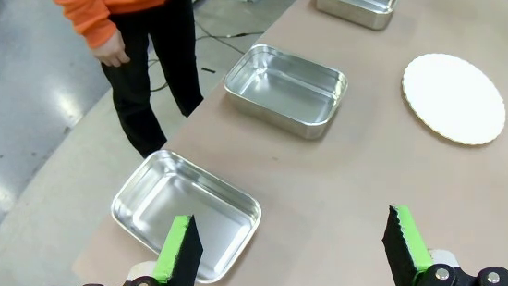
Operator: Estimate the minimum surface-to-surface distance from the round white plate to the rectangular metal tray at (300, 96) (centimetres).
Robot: 12.0 cm
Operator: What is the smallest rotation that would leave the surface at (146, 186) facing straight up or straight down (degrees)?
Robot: 69°
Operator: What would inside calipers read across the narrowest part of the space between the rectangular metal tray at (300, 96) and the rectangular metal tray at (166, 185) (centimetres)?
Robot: 12.7 cm
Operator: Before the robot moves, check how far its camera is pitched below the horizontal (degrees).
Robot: 57°
